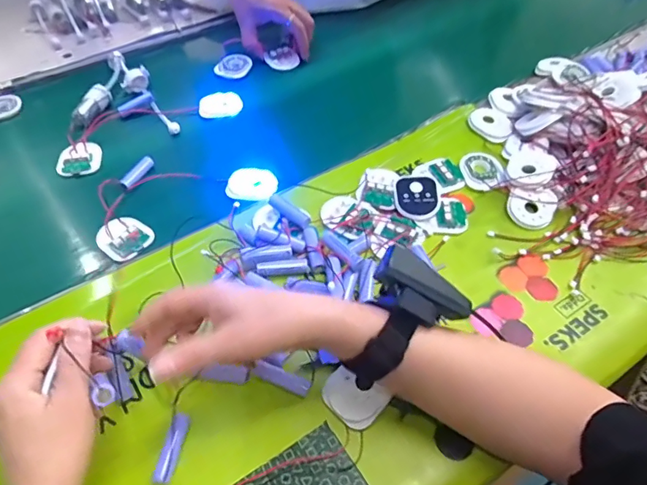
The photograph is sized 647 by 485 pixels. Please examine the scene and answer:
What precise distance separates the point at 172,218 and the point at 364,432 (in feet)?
1.688

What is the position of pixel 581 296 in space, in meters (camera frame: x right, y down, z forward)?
(0.245, 0.051, 0.457)

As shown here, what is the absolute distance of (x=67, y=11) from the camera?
2.632ft

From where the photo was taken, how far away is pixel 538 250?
49.1 cm

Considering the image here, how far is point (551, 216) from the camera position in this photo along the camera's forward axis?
1.675 ft

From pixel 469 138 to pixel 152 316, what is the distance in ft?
1.454

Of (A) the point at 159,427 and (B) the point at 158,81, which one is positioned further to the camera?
(B) the point at 158,81

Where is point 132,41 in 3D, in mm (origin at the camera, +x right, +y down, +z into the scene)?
(-314, -330, 791)

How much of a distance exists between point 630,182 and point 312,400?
1.372 feet

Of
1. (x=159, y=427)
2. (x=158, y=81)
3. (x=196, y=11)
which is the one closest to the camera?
(x=159, y=427)

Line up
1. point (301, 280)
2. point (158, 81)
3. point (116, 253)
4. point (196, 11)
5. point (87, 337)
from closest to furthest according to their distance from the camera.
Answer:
point (87, 337) < point (301, 280) < point (116, 253) < point (196, 11) < point (158, 81)

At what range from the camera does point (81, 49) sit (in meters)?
0.773

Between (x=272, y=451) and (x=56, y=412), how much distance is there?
0.170 m

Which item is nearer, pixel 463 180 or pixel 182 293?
pixel 182 293

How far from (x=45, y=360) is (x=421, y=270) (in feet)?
0.862

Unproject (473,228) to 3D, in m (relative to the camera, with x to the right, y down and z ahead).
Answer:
(0.157, -0.014, 0.506)

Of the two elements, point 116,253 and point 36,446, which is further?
point 116,253

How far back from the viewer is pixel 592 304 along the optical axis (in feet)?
1.485

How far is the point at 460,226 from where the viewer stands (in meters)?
0.510

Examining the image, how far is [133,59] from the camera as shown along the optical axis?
91.1cm

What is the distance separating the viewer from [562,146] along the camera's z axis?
1.828 feet

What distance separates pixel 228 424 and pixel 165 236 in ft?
1.429

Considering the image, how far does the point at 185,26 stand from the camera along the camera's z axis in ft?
2.684
